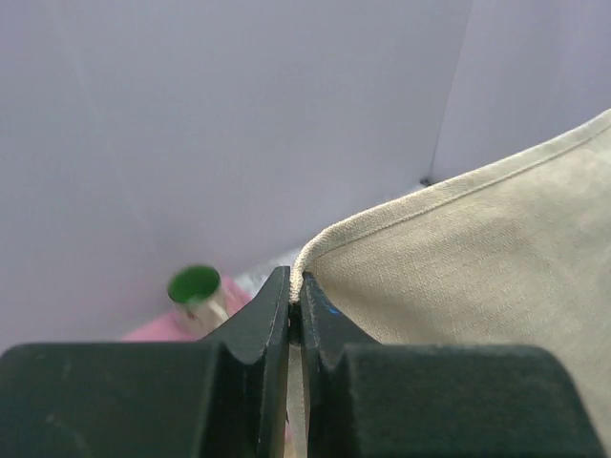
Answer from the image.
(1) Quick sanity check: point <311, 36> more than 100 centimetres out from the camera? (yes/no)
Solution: No.
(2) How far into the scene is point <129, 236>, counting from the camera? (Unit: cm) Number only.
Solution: 68.7
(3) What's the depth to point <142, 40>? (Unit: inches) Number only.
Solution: 21.1
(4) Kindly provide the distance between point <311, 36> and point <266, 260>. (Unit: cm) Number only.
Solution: 50.2
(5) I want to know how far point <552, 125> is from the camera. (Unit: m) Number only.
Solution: 0.797
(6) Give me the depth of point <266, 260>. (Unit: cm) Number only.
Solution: 92.3
